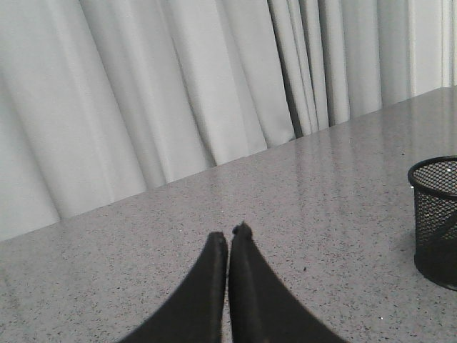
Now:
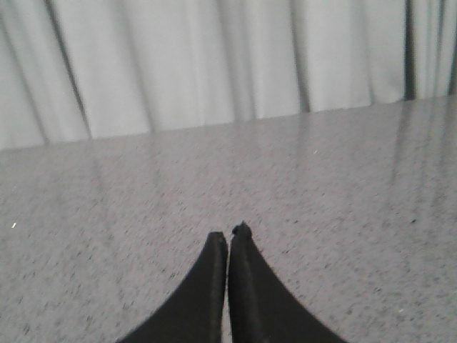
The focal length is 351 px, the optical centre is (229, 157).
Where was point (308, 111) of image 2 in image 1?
[214, 165]
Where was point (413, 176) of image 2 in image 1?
[306, 219]
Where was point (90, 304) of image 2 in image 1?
out of view
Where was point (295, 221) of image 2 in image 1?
hidden
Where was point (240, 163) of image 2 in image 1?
[156, 239]
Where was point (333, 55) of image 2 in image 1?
[225, 112]
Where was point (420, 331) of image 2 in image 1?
out of view
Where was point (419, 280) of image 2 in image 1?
hidden
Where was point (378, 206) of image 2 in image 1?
[280, 259]
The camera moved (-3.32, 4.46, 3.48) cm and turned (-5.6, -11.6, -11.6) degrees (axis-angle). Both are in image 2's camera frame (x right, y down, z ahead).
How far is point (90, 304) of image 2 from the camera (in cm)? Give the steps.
Same point in image 1: out of view, so can't triangulate
Estimated depth ≈ 26.1 cm
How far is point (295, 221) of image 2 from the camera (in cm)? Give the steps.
Same point in image 1: hidden, so can't triangulate
Estimated depth ≈ 34.4 cm
